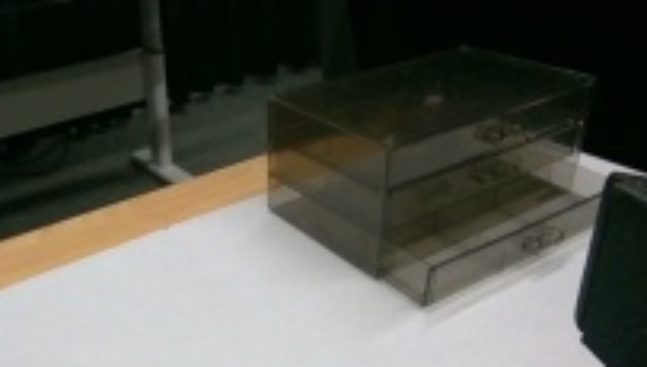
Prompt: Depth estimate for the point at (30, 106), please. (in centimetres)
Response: About 184.2 centimetres

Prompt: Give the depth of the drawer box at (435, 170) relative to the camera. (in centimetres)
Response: About 49.8 centimetres

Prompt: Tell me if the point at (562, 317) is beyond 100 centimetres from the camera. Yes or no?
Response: No

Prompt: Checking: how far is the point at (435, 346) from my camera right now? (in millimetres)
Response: About 442 millimetres

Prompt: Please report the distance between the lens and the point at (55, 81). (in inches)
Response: About 73.7 inches

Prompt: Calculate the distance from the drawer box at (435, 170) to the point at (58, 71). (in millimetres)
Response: About 1635 millimetres

